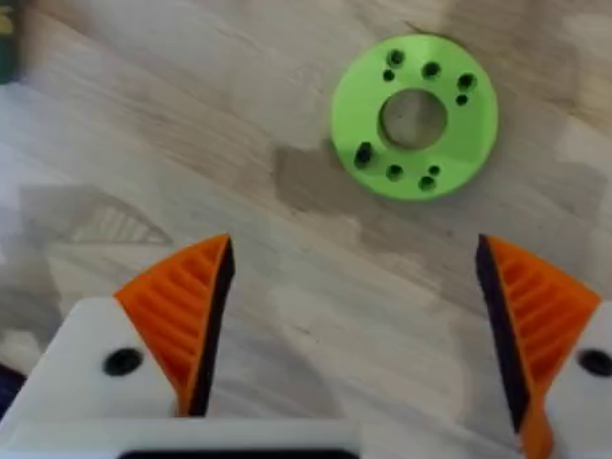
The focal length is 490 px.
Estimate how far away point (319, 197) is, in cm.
30.6
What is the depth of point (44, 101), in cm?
30.2
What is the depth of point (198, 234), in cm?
32.8
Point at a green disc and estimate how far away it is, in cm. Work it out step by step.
Pixel: (421, 62)
Opposite edges: (332, 117), (497, 117)
Size in the image = 497 - 332 = 165 px
Physical size ~ 8.7 cm
Depth = focal length * physical size / size in the image = 490 * 8.7 / 165 = 25.8 cm
